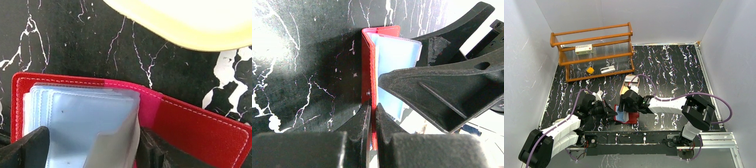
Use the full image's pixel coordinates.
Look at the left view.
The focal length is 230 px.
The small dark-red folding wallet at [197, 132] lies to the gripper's right.
